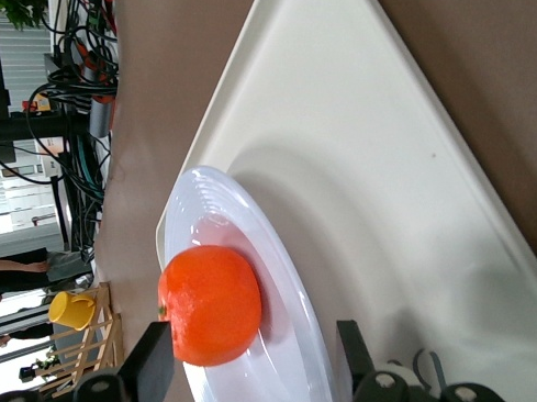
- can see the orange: true
